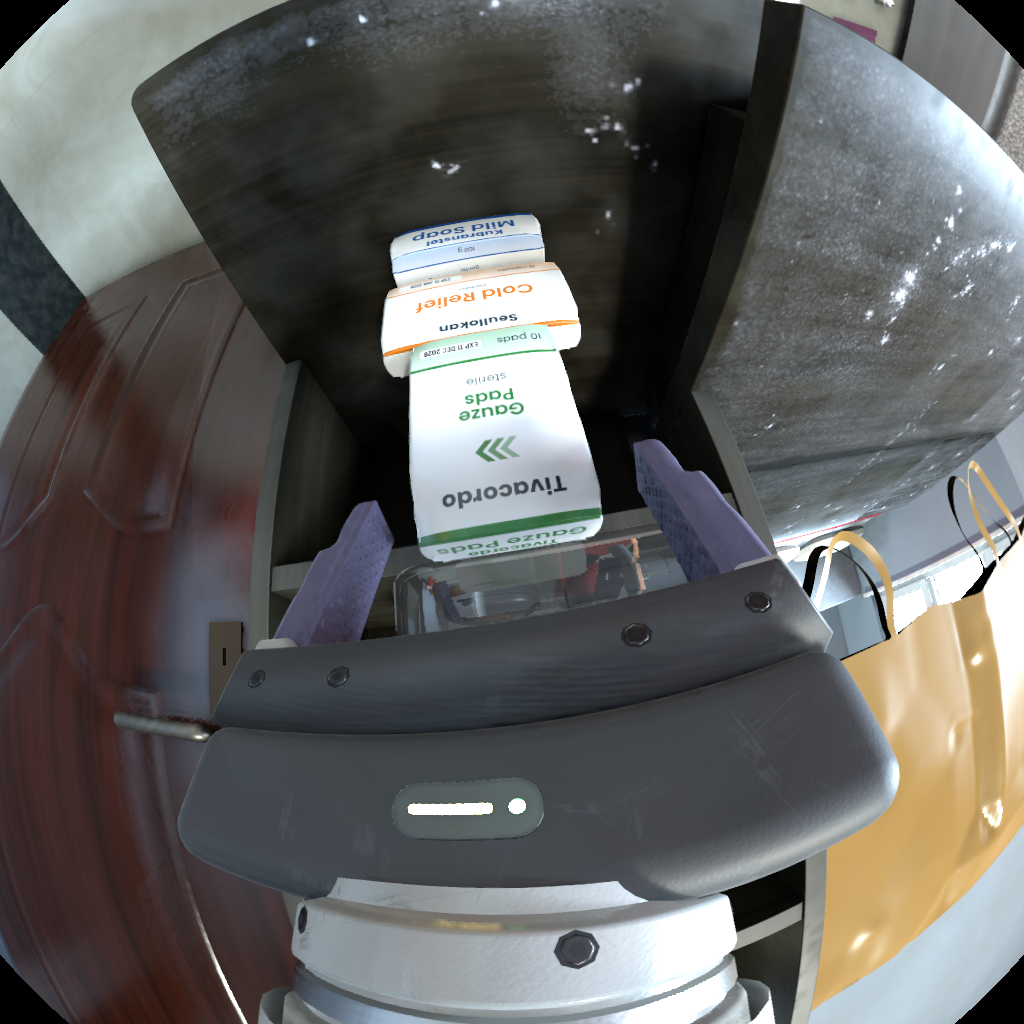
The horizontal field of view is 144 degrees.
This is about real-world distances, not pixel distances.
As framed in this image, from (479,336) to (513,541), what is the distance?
10.1cm

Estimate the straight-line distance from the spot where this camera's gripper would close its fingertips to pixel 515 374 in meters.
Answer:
0.057

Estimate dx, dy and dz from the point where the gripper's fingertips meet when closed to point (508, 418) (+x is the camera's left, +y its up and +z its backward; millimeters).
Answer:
(-1, 31, -9)

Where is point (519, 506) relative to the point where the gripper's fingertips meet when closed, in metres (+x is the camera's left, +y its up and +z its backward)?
(-0.005, -0.005, 0.007)

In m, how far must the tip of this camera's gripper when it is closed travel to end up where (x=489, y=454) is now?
0.017

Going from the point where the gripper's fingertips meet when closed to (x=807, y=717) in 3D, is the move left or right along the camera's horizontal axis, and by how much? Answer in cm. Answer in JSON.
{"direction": "right", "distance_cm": 3.9}

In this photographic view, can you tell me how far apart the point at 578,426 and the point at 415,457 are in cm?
6.6

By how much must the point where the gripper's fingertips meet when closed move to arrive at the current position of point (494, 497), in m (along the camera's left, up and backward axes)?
(0.004, -0.002, 0.004)

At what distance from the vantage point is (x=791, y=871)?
0.426 feet

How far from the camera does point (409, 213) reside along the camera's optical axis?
0.646 ft

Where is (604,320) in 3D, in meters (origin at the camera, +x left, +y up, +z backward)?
(-0.076, 0.156, -0.303)

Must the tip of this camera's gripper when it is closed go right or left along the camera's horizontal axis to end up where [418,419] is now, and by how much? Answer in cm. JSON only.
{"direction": "left", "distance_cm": 3.7}

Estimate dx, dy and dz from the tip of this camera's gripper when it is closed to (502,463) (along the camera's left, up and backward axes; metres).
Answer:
(0.001, 0.011, -0.001)

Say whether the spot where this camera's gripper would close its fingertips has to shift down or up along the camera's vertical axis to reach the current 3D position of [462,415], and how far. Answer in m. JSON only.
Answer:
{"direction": "up", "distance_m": 0.033}

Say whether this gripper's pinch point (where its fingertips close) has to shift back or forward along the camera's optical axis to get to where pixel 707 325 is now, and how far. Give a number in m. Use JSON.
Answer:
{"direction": "forward", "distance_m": 0.046}

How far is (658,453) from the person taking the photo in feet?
0.424

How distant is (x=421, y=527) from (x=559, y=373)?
0.088m

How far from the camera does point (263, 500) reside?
0.234m

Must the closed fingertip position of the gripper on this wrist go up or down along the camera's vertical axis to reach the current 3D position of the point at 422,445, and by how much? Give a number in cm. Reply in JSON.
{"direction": "up", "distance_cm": 2.0}

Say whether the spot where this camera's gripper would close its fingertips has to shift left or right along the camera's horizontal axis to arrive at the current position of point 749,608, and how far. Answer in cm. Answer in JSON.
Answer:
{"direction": "right", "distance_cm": 3.9}
